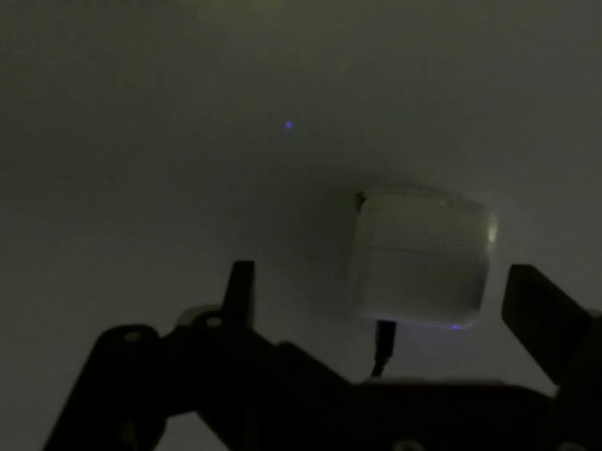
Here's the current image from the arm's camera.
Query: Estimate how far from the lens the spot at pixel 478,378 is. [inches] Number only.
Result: 7.9
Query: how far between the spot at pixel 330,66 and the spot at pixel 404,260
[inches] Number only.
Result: 3.2
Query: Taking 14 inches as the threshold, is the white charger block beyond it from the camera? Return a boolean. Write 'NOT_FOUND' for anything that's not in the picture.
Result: false
